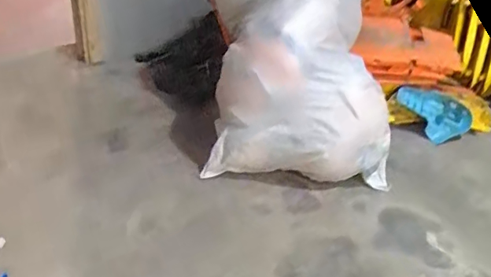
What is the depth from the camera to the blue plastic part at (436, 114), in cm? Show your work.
Edge pixels: (403, 86), (448, 140)
True size across the line of sight ≈ 23.7 cm
Size in the image = √((448 - 403)² + (140 - 86)²) = 70 px
Focal length ≈ 490 px
Depth = focal length × true size / size in the image = 490 × 23.7 / 70 = 165.9 cm
